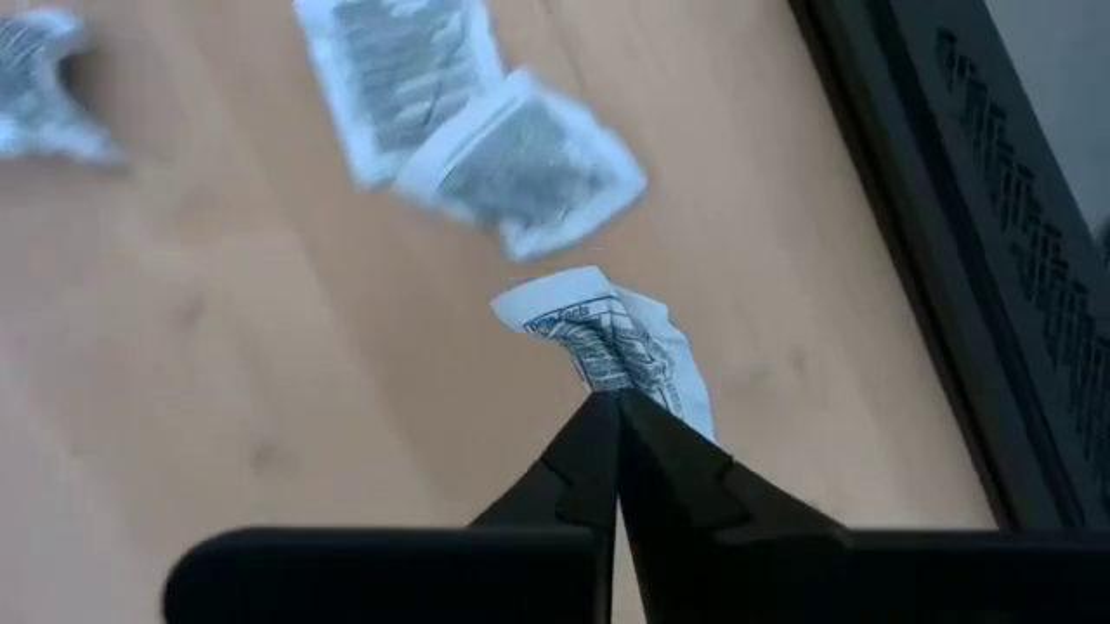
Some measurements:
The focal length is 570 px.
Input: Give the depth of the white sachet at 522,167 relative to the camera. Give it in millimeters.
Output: It's about 152 millimeters away.
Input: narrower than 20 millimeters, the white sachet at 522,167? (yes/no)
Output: no
